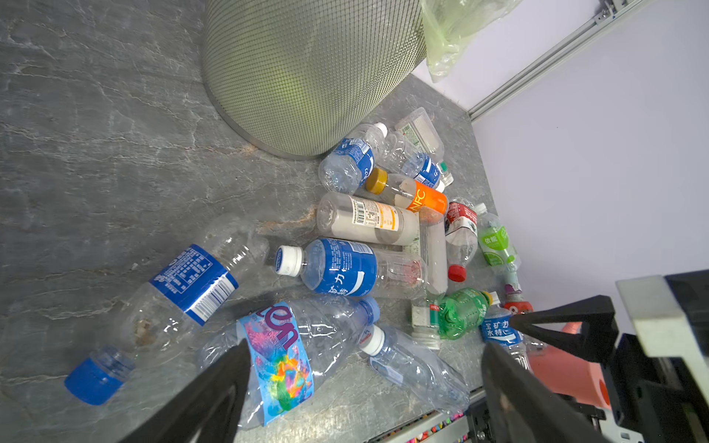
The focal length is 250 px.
(1) How far is the spot at pixel (119, 413) from me, looking through this camera? (in metres) Answer in a sentence.
Solution: The distance between the camera and the spot at pixel (119, 413) comes out to 0.197 meters.
(2) I need to know which of the spot at pixel (231, 323) and the spot at pixel (423, 157) is farther from the camera. Answer in a sentence.
Solution: Of the spot at pixel (231, 323) and the spot at pixel (423, 157), the more remote from the camera is the spot at pixel (423, 157).
(3) The spot at pixel (523, 232) — depth? (in metres) Answer in a sentence.
Solution: In camera coordinates, the spot at pixel (523, 232) has a depth of 0.756 meters.
(4) Find the depth of the spot at pixel (315, 76). (in metres) Answer in a sentence.
Solution: Seen from the camera, the spot at pixel (315, 76) lies at a depth of 0.246 meters.
(5) Is it the spot at pixel (454, 403) or the spot at pixel (477, 159) that's closer to the camera? Answer in a sentence.
Solution: When the spot at pixel (454, 403) and the spot at pixel (477, 159) are compared by distance to the camera, the closer is the spot at pixel (454, 403).
(6) In three-dimensional space, how far apart are the spot at pixel (315, 76) and the spot at pixel (477, 159)? (in metres) Answer in a sentence.
Solution: A string stretched from the spot at pixel (315, 76) to the spot at pixel (477, 159) would measure 0.674 meters.
